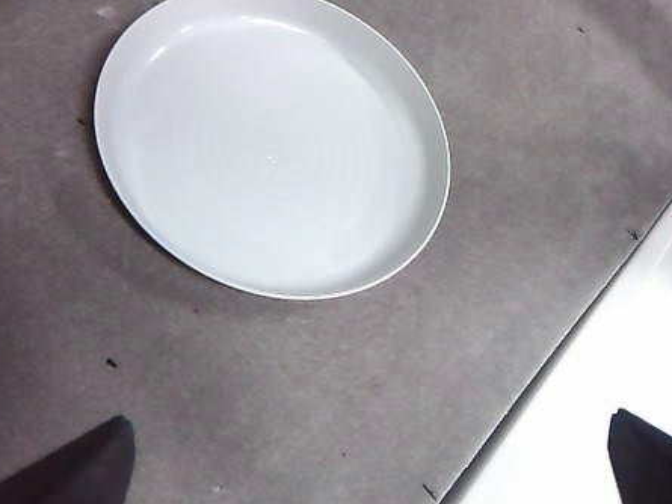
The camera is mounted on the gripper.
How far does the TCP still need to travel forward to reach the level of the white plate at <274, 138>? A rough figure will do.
~26 cm
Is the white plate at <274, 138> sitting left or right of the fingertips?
left
